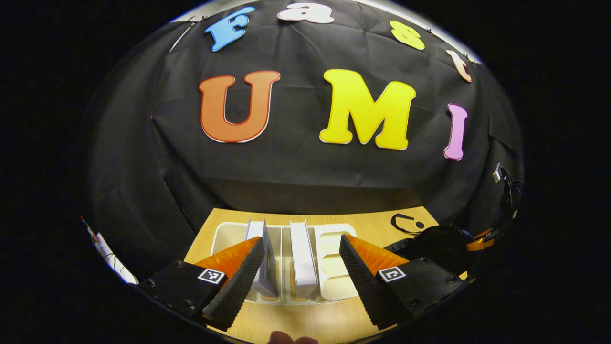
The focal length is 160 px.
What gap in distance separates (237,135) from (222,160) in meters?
0.125

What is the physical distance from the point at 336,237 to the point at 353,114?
1.352ft

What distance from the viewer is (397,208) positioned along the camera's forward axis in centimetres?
66.0

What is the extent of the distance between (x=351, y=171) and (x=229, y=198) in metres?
0.514

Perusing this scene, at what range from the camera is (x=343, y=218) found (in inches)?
24.74

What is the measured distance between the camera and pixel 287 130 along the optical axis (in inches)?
18.34

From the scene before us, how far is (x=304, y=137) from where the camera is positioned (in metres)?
0.481

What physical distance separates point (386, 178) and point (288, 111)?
0.478 m

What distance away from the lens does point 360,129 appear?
1.538 feet

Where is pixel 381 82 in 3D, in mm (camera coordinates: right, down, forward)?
(261, -348, 382)

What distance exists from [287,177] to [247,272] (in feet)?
1.534

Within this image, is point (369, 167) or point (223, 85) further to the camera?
point (369, 167)

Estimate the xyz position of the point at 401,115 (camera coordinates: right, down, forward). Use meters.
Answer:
(0.351, -0.238, 0.438)

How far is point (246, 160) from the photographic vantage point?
0.508 meters

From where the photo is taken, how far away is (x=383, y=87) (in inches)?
15.41

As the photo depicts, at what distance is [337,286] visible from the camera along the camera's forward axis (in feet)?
0.740

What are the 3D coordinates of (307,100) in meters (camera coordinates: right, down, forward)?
(0.009, -0.252, 0.421)

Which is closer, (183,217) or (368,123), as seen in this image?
(368,123)

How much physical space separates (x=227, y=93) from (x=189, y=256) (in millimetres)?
637

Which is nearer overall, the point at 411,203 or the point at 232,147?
the point at 232,147

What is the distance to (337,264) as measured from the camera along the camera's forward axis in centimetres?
27.1
